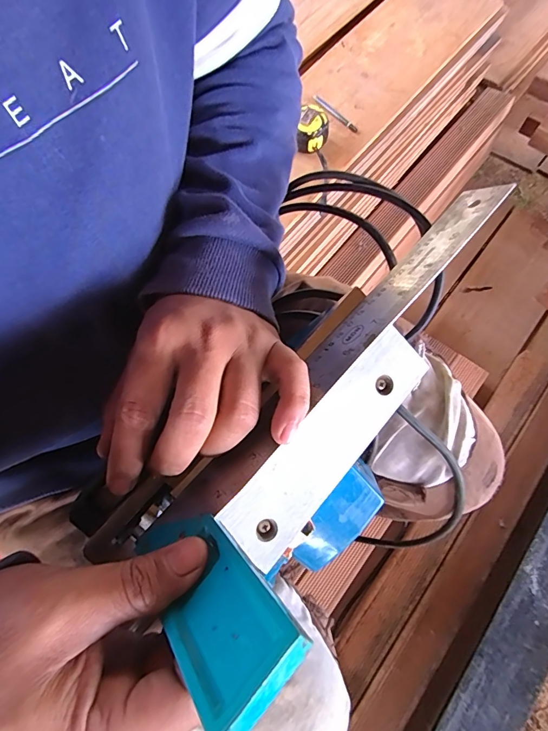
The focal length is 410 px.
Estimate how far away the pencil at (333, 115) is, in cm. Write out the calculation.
Edges: (313, 96), (358, 133)
Real span parallel to the image plane ≈ 10.0 cm
Span in the image = √((358 − 313)² + (133 − 96)²) = 58 px
Depth = focal length × real span ÷ span in the image = 410 × 10.0 ÷ 58 = 70.7 cm
